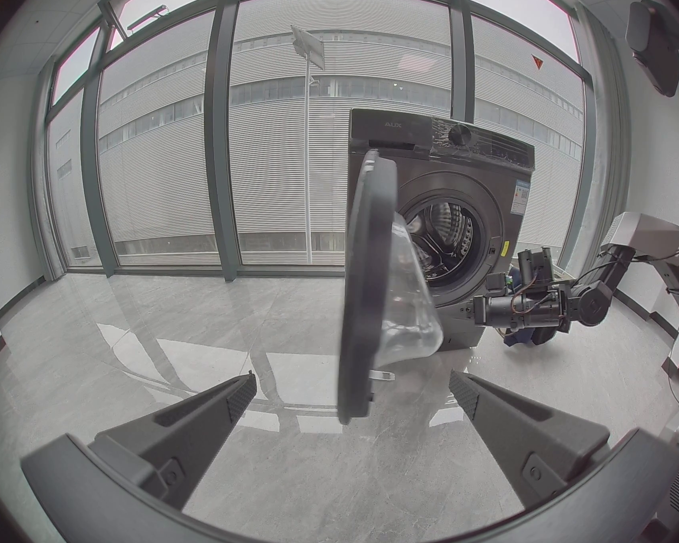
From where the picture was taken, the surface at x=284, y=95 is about 997mm away.
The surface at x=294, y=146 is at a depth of 1143mm.
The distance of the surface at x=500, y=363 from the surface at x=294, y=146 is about 1581mm.
